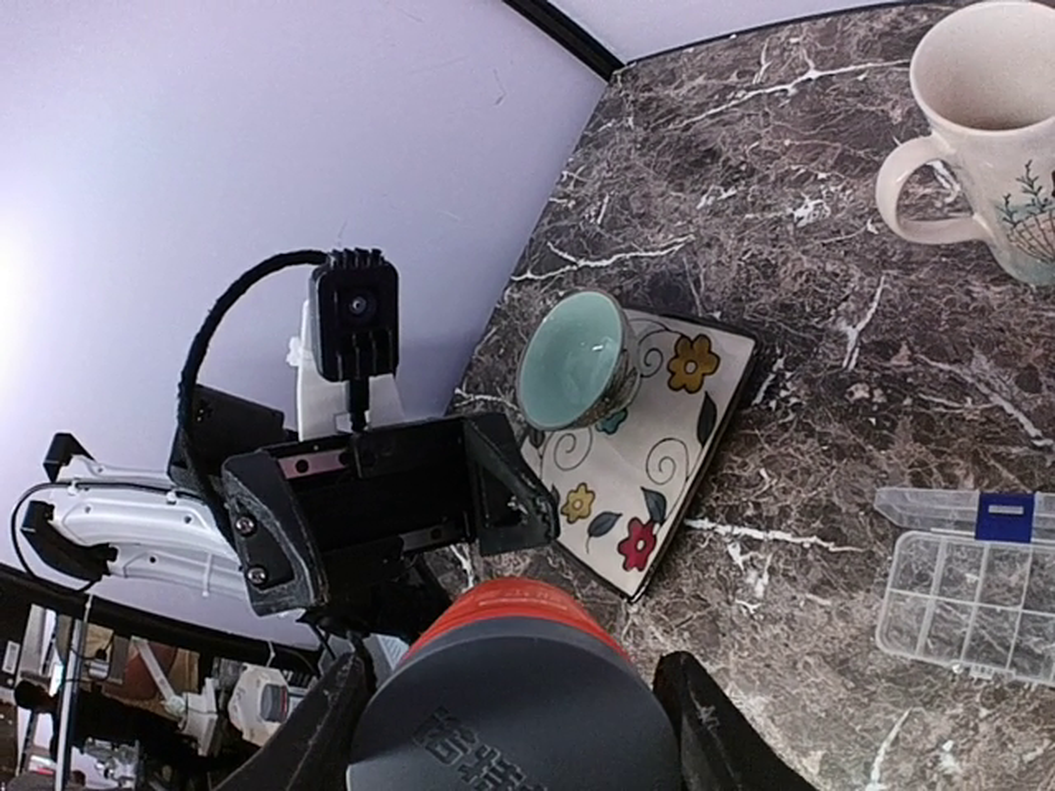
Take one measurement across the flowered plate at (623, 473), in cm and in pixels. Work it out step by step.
Actual span ≈ 20.4 cm
Opposite edges: (568, 549), (683, 319)
Apparent span = sqrt((683 - 568)^2 + (549 - 319)^2) = 257 px
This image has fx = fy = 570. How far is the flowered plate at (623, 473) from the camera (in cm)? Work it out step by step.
Distance from the camera = focal length * actual span / apparent span = 570 * 20.4 / 257 = 45.2 cm
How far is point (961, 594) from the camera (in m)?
0.216
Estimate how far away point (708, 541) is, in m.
0.362
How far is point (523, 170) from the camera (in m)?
0.744
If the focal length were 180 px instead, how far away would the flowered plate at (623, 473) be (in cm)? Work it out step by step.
Distance from the camera = focal length * actual span / apparent span = 180 * 20.4 / 257 = 14.3 cm
